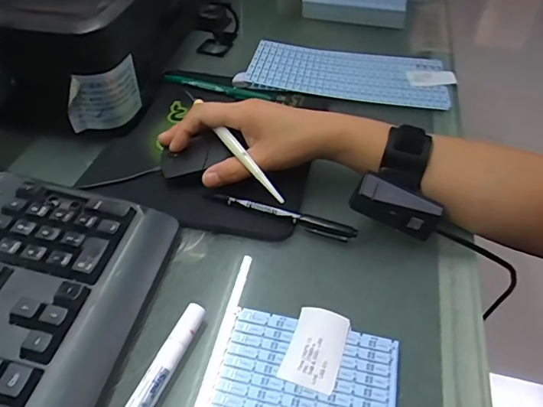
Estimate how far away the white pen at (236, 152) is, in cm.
40.3
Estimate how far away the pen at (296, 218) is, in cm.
39.6
